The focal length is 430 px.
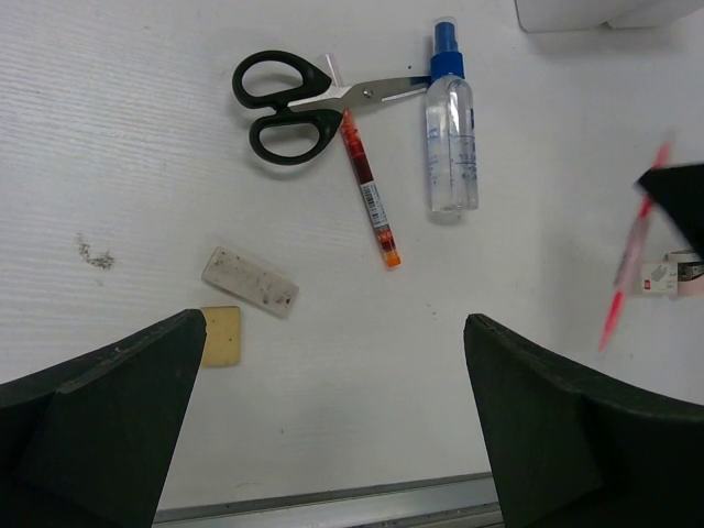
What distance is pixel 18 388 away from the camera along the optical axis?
0.264 feet

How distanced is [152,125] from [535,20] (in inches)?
11.42

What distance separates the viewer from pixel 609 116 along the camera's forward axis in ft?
1.254

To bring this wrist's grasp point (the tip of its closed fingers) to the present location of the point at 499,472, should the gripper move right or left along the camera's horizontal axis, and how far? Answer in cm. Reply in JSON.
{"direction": "right", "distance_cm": 4.7}

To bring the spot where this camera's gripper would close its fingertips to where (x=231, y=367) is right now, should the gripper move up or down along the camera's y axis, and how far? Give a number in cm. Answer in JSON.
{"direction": "down", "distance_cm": 4.1}

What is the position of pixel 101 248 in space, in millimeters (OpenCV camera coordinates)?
(-130, -12, 226)

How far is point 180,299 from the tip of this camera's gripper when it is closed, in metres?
0.128

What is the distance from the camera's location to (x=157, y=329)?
0.122m

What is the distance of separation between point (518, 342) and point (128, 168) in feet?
0.706

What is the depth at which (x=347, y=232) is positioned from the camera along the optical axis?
0.927 feet

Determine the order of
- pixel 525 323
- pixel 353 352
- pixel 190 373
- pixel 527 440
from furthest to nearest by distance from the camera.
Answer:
1. pixel 525 323
2. pixel 353 352
3. pixel 190 373
4. pixel 527 440

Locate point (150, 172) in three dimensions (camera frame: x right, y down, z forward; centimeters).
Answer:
(-10.8, -5.4, 23.5)

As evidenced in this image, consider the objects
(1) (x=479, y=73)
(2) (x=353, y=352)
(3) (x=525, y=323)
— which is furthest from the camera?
(3) (x=525, y=323)

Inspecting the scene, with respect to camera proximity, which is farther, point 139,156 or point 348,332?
point 348,332

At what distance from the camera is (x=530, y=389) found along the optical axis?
9.5cm

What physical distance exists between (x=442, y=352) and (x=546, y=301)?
0.109 m

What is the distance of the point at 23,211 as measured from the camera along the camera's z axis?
0.697 feet

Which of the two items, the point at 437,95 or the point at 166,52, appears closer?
the point at 166,52

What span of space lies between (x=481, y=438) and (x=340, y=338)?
0.478ft

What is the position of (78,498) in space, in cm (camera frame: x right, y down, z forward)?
(-5.2, 4.4, 8.2)

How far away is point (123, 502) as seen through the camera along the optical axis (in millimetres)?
98

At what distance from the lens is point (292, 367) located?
0.883ft

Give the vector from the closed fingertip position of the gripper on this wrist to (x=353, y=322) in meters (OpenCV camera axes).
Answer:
(0.010, 0.018, 0.136)

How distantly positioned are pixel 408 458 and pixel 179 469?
0.503 ft

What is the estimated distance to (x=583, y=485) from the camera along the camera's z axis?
2.93 inches

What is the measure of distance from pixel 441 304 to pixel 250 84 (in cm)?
19.4
